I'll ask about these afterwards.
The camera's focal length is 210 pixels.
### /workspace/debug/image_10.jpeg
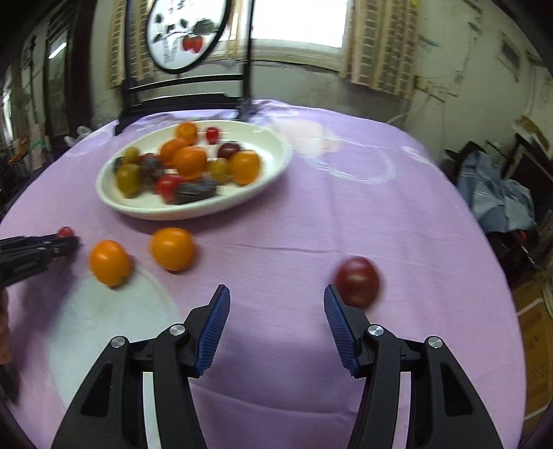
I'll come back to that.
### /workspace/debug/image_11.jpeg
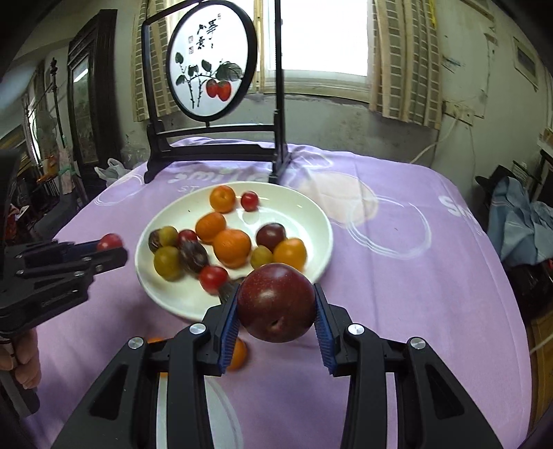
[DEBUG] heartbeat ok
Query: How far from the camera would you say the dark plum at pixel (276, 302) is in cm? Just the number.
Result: 9.1
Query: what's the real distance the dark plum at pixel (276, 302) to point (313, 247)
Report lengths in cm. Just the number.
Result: 17.8
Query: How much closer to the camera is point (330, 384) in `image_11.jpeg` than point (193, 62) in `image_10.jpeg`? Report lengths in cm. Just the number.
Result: 16.4
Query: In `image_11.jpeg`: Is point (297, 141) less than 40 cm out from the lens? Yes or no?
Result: No.
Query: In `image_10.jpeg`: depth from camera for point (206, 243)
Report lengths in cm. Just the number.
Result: 18.6
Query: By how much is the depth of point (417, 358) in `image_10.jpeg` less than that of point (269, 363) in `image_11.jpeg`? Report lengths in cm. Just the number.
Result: 10.9
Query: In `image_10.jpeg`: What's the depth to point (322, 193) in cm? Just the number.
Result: 24.9
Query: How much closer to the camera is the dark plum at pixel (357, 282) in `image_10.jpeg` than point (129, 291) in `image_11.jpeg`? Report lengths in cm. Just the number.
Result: 8.8
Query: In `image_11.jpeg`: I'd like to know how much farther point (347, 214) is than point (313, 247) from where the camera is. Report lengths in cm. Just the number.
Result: 6.3
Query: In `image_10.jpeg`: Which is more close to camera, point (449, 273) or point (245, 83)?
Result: point (449, 273)
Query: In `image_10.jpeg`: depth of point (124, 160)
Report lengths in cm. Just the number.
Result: 20.3
